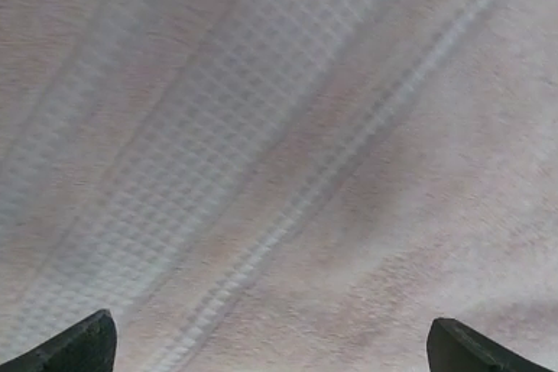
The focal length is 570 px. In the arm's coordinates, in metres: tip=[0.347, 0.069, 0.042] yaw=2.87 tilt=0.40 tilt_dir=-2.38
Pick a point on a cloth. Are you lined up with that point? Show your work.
Cloth: pixel (282, 133)
Spot straight below the gripper: (256, 264)
Gap right in the image ≈ 0.008 m
Gap up in the image ≈ 0.042 m
Image right, in the arm's axes = (cos(yaw), sin(yaw)) = (cos(2.87), sin(2.87)) = (-0.963, 0.268)
Image up, in the arm's axes = (-sin(yaw), cos(yaw)) = (-0.268, -0.963)
Move = gap right × image right + gap up × image up = 0.008 × (-0.963, 0.268) + 0.042 × (-0.268, -0.963) = (-0.019, -0.038) m
New position = tip + move = (0.347, 0.069) + (-0.019, -0.038) = (0.328, 0.031) m
Length of the move = √((-0.019)² + (-0.038)²) = 0.042 m
Lined up (within 0.02 m)? 0.042 ≥ 0.02, so no
